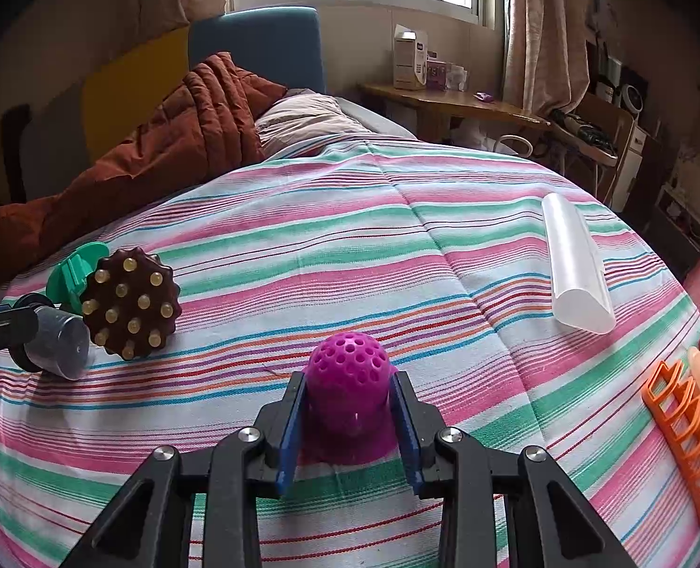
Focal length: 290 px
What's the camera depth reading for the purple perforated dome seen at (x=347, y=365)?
0.094 m
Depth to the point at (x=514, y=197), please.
0.265 m
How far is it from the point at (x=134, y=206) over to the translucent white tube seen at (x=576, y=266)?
0.427 m
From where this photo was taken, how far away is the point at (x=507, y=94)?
1.004 m
